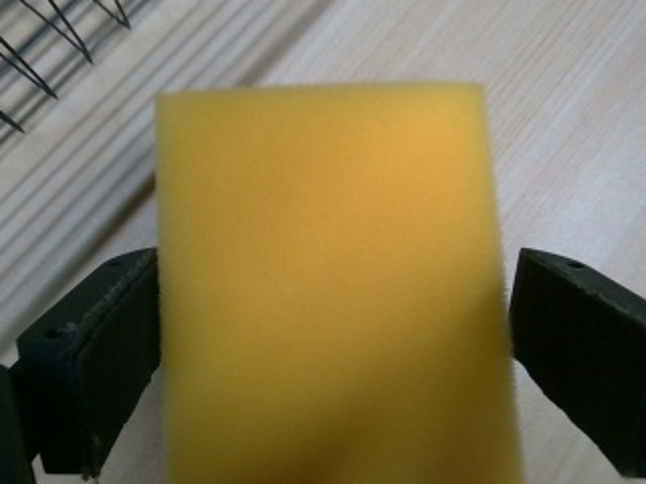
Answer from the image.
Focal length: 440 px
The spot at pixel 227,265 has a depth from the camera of 7.6 cm.
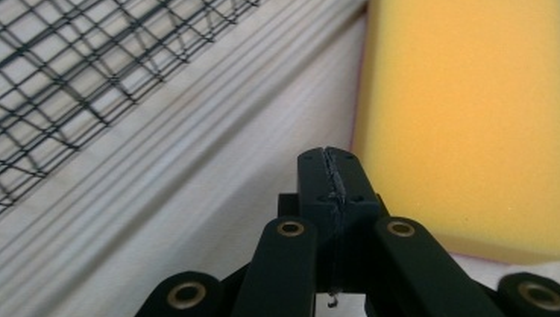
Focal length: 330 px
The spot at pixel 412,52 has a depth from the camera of 11.2 cm.
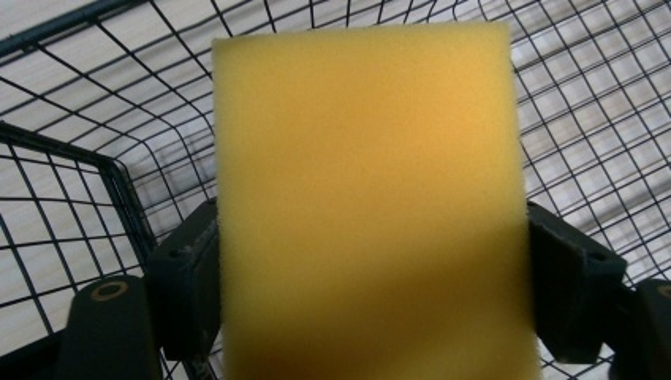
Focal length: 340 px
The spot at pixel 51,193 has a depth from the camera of 14.3 cm.
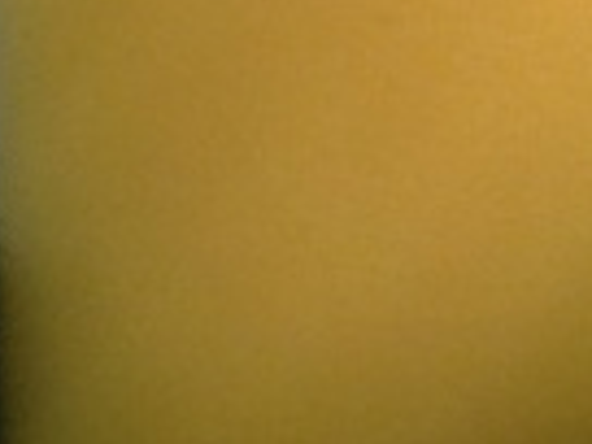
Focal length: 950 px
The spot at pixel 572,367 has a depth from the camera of 7.2 cm.
